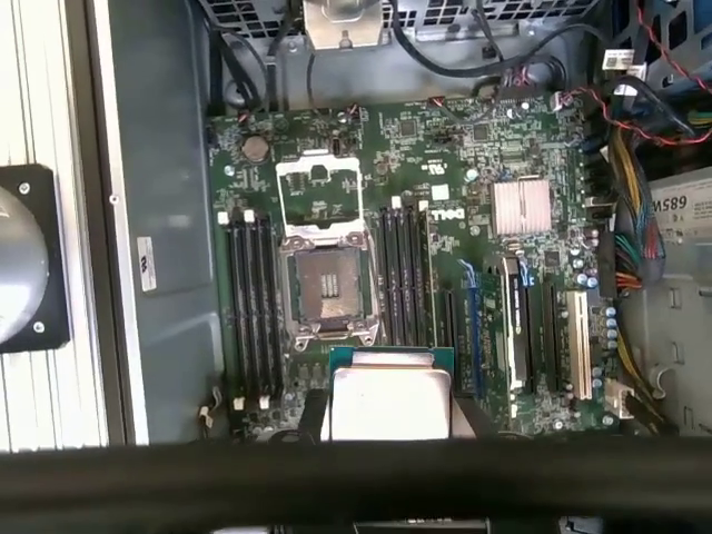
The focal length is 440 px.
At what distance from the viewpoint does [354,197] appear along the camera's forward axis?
35.7cm

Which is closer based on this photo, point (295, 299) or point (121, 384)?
point (121, 384)

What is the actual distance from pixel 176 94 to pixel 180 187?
0.217 ft

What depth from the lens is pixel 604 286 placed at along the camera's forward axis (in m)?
0.35

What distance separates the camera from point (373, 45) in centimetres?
27.4

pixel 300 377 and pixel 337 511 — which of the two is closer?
pixel 337 511

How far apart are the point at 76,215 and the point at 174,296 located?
0.17m

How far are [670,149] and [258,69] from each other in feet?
1.06

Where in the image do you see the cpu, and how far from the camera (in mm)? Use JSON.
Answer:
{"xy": [389, 401], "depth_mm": 174}

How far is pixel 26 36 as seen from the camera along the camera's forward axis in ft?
1.22

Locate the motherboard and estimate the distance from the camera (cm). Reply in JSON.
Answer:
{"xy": [445, 224], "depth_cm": 35.8}

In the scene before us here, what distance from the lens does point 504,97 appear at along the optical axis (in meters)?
0.35

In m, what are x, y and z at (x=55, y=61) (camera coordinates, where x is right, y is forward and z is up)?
(-0.259, 0.374, 0.181)

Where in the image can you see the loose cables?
(635,168)

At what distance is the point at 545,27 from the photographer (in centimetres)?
36.5

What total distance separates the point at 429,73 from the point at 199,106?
19.2 cm

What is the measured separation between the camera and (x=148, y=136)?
0.25 m

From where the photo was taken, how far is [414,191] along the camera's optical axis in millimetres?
357

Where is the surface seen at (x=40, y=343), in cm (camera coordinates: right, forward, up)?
(-27.3, 37.5, -6.1)
